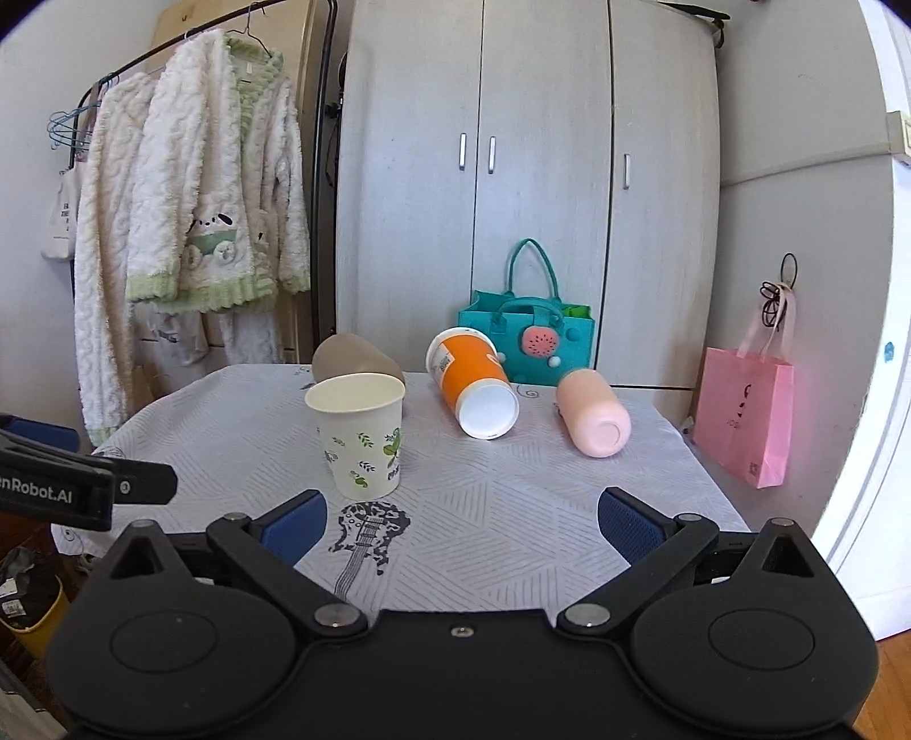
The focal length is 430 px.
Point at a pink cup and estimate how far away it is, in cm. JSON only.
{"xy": [599, 425], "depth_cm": 37.1}
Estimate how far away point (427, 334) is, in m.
1.09
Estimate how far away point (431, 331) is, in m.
1.08
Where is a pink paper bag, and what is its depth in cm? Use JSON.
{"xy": [745, 412], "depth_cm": 78.3}
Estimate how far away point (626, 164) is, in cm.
92.5
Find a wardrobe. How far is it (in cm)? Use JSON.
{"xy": [495, 124], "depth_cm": 89.5}
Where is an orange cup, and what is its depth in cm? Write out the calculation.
Location: (463, 363)
Endpoints: (445, 400), (501, 366)
Size in the image = √((501 − 445)² + (400 − 366)²) = 66 px
True size ≈ 6.6 cm
Depth = focal length × true size / size in the image = 430 × 6.6 / 66 = 43.0 cm
